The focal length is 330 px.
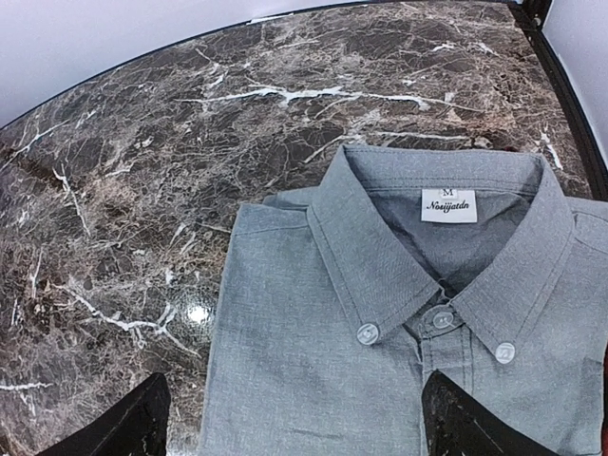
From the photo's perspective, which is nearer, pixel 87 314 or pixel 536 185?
pixel 536 185

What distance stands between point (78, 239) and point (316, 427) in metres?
0.33

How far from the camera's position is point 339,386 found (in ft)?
0.54

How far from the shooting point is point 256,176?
0.942 feet

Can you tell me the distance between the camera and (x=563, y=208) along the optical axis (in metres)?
0.15

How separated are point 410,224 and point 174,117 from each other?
11.34 inches

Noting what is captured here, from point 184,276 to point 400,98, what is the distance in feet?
0.84

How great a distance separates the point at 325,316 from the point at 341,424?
2.47 inches

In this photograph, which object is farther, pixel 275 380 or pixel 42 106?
pixel 42 106

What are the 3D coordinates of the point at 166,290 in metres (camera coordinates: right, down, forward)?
(-0.116, 0.055, 0.275)

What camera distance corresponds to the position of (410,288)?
16.2cm

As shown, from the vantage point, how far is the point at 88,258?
0.31 m

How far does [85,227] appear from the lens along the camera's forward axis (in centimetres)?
32.8

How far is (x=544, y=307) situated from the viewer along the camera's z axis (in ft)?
0.49

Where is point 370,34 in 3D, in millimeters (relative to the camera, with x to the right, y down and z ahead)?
(83, -214, 310)

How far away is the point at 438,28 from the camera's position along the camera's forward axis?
0.961 ft

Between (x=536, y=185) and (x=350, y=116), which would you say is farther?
(x=350, y=116)
